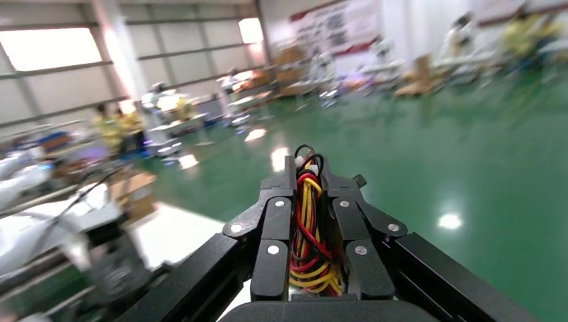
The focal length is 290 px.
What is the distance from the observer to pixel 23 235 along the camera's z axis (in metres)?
0.524

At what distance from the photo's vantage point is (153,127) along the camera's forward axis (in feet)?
18.301

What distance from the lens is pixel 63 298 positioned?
2.266 metres

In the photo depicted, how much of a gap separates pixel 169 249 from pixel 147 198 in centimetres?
53.9

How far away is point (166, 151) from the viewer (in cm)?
574.1

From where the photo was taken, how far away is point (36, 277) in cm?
196.1

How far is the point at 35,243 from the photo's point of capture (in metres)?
0.536

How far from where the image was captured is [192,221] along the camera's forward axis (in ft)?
5.501

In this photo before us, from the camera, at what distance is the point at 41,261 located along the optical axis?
6.521ft

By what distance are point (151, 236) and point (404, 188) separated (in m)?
2.180

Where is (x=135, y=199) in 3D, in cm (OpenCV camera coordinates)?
(-93.4, 21.9, 180.2)

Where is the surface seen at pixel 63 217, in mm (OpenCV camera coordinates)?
(-425, 102, 553)

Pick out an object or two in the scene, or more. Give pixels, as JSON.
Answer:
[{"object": "wires", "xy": [307, 235]}]

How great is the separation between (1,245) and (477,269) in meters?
2.095
